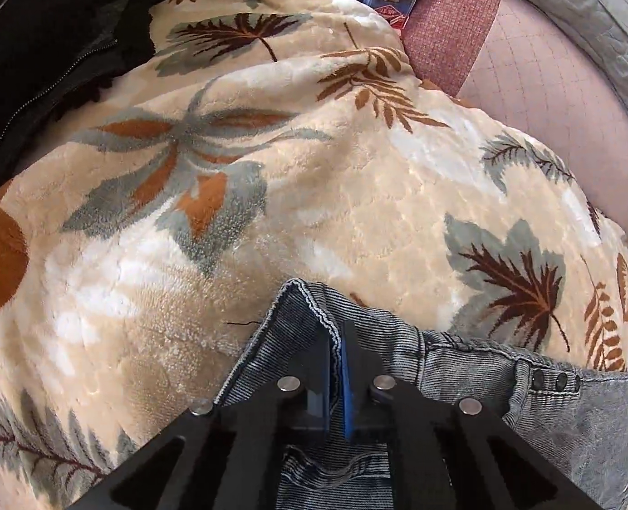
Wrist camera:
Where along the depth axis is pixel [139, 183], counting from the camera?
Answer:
The z-distance from the camera to pixel [139, 183] is 12.7 centimetres.
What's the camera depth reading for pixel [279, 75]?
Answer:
Pixel [279, 75] appears at a camera distance of 16.4 centimetres.
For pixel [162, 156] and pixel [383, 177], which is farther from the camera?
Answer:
Of the pair pixel [162, 156] and pixel [383, 177], the one farther out is pixel [383, 177].
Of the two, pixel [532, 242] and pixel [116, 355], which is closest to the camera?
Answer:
In this photo, of pixel [532, 242] and pixel [116, 355], the one closer to the camera is pixel [116, 355].
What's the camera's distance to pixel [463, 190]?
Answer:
In camera coordinates, pixel [463, 190] has a depth of 18.6 centimetres.
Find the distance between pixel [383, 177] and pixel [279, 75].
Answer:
distance from pixel [383, 177] to pixel [279, 75] is roughly 10.3 centimetres
